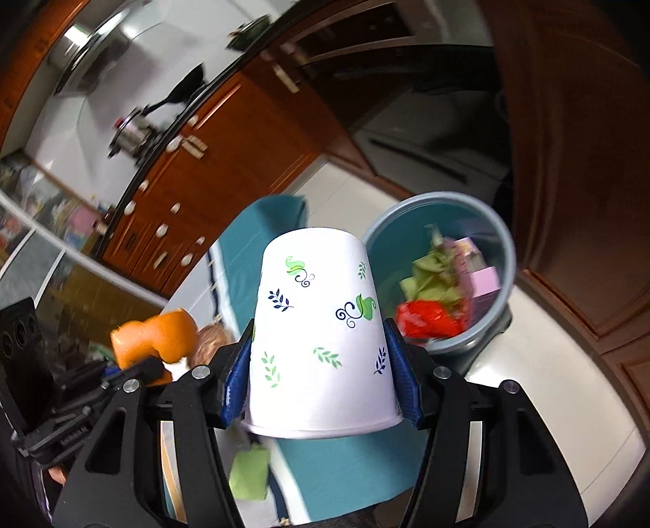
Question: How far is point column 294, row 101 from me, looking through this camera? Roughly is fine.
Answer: 827 mm

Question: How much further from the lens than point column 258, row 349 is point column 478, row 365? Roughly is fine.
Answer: 446 mm

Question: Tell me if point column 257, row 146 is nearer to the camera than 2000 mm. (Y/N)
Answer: Y

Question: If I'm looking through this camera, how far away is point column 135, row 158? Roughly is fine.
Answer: 1039 mm

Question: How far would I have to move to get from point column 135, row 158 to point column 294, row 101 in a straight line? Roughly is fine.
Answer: 975 mm

